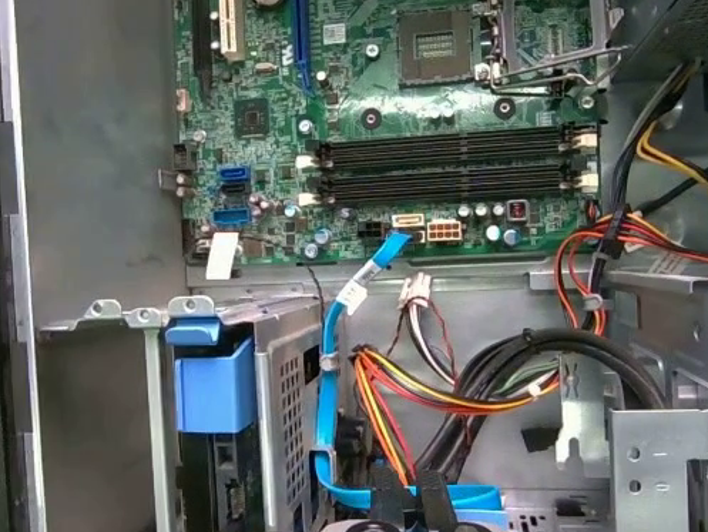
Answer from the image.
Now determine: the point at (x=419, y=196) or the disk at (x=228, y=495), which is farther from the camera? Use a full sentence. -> Of the pair the point at (x=419, y=196) and the disk at (x=228, y=495), the one farther out is the point at (x=419, y=196).
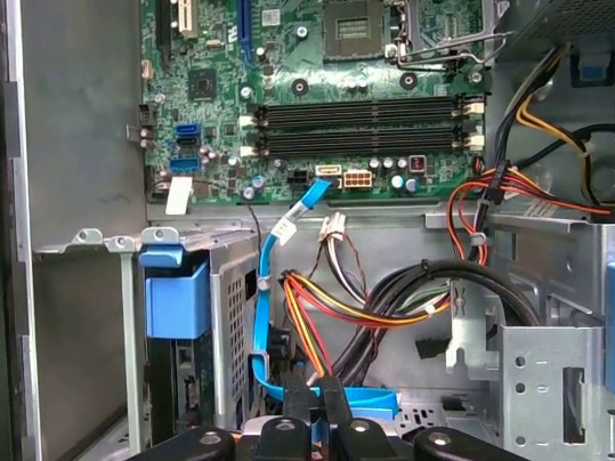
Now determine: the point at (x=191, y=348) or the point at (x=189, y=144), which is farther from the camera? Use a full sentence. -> Of the pair the point at (x=191, y=348) and the point at (x=189, y=144), the one farther out is the point at (x=189, y=144).
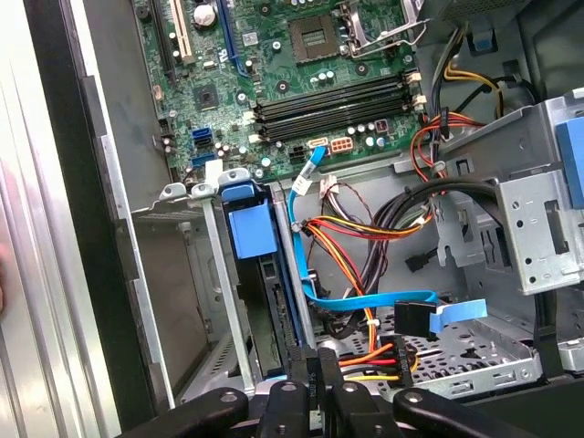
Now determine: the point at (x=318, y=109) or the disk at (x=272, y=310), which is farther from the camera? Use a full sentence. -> Of the pair the point at (x=318, y=109) and the disk at (x=272, y=310), the one farther out is the point at (x=318, y=109).
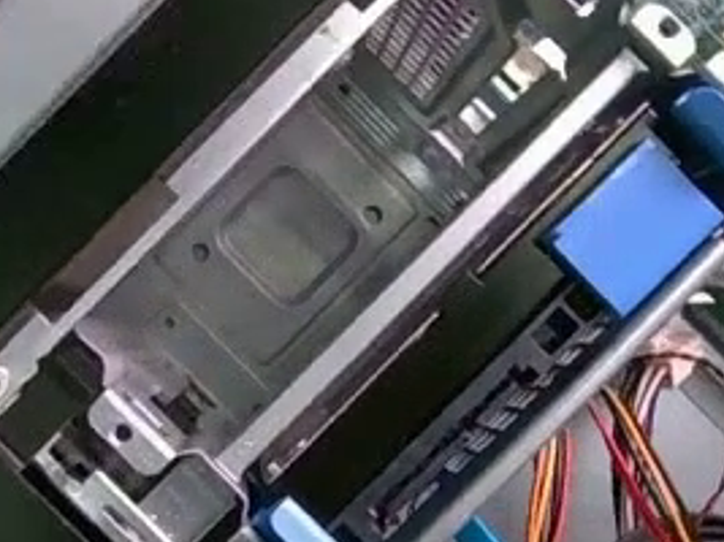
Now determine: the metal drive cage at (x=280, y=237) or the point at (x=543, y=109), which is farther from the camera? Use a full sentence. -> Of the pair the metal drive cage at (x=280, y=237) and the point at (x=543, y=109), the one farther out is the metal drive cage at (x=280, y=237).
